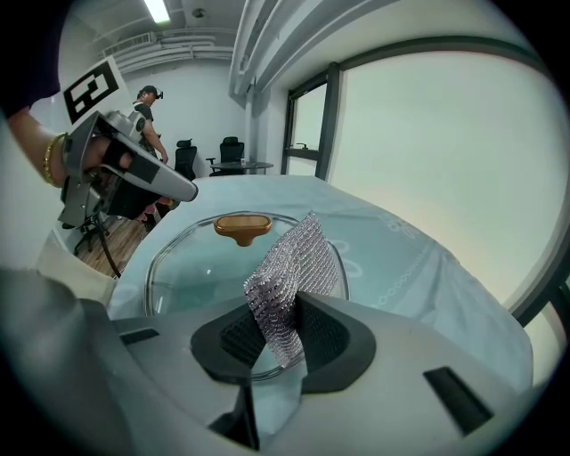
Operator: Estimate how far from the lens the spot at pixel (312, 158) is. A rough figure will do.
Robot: Approx. 1.41 meters.
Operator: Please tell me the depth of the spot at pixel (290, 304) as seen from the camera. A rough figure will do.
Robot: Approx. 0.08 meters.
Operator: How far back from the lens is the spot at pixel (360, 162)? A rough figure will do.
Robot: Approx. 0.90 meters.
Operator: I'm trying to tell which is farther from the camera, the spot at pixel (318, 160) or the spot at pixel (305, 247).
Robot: The spot at pixel (318, 160).
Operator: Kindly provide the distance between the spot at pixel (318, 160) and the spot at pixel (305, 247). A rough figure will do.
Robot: Approx. 1.33 meters.
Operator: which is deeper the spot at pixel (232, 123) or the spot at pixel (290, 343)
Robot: The spot at pixel (232, 123).
